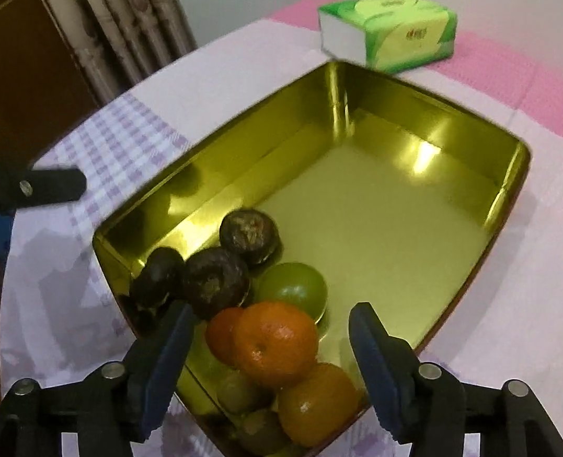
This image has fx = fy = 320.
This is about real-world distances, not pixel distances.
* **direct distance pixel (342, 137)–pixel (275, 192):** 75mm
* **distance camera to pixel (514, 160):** 170mm
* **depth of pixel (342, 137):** 252mm
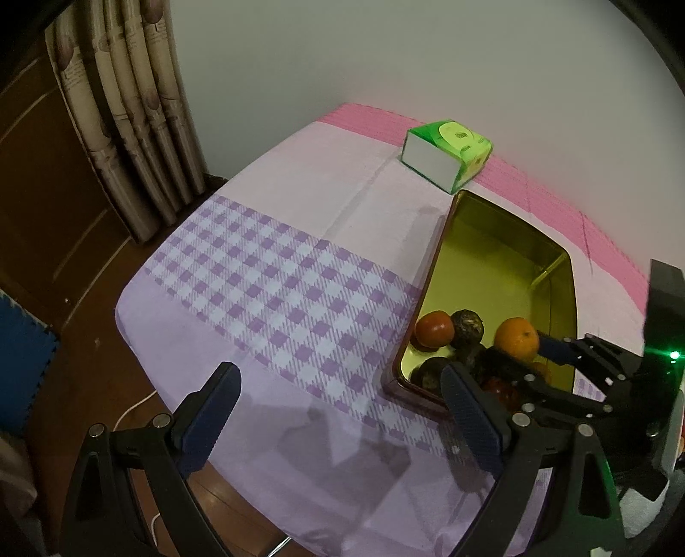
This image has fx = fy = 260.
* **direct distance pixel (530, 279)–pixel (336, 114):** 456mm
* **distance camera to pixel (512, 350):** 168mm
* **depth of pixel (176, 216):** 943mm
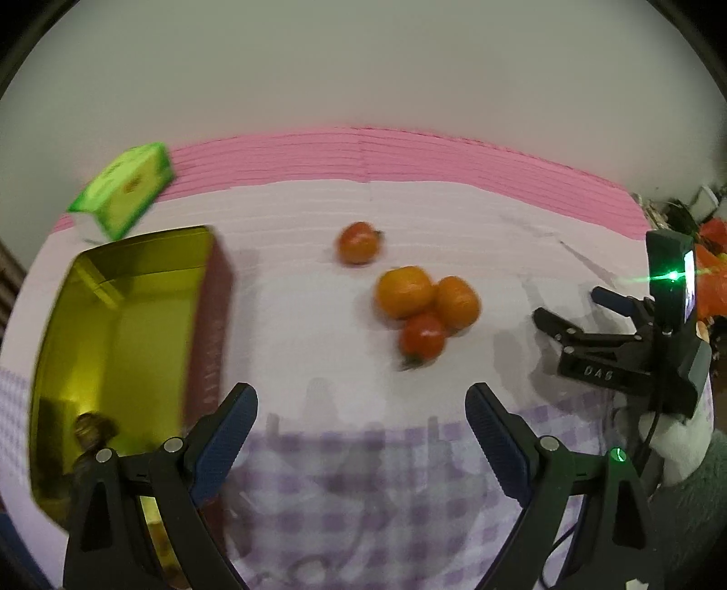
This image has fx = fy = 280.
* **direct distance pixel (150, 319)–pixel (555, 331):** 318mm
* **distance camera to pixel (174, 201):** 262mm
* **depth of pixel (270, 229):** 234mm
